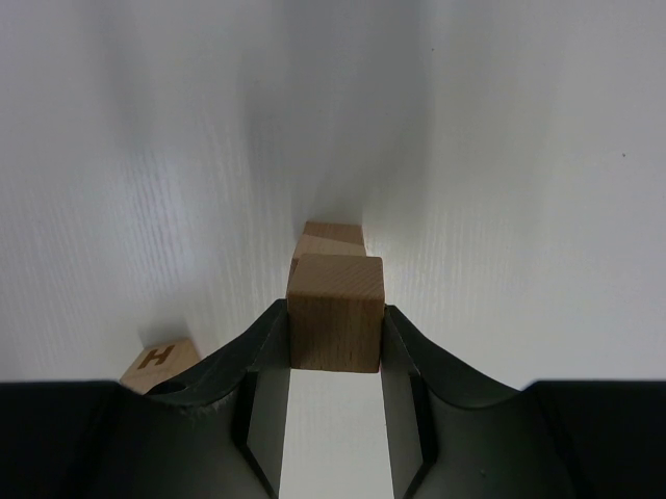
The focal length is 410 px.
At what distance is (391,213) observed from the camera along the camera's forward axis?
0.680 feet

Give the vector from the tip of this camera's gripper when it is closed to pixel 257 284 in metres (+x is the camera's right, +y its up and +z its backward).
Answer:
(-0.042, 0.006, -0.073)

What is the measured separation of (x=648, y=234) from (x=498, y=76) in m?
0.116

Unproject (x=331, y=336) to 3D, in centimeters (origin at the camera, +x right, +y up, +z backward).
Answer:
(-0.3, -2.6, -13.0)

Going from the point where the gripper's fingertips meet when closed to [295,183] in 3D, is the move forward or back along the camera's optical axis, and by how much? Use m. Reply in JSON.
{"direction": "forward", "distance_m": 0.053}

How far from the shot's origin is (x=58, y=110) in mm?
189

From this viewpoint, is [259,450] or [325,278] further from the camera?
[325,278]

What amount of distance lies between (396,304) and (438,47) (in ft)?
0.421

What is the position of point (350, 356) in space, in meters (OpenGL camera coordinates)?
(0.003, -0.033, -0.133)

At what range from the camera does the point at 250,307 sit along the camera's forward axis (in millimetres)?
226

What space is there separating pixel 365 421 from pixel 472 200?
15.0 cm

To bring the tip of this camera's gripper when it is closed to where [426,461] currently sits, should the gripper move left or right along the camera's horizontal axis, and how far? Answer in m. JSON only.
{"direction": "right", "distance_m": 0.017}

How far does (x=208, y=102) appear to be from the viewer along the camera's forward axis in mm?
188

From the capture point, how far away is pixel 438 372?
0.083 meters

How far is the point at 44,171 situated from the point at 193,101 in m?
0.084

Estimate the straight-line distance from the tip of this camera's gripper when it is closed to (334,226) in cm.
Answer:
6.7

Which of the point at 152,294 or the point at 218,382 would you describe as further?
the point at 152,294

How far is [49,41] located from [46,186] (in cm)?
6.7

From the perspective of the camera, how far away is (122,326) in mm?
231

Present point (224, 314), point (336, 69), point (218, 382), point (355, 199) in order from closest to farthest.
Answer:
point (218, 382) → point (336, 69) → point (355, 199) → point (224, 314)

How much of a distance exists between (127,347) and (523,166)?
23.7cm

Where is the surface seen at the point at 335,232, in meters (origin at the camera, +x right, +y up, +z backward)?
(-0.002, 0.011, -0.196)

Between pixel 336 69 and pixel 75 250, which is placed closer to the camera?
pixel 336 69

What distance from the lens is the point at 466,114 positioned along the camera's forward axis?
0.623 ft

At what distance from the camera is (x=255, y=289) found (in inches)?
8.76

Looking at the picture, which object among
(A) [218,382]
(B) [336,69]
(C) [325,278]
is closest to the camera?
(A) [218,382]

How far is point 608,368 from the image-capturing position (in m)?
0.240
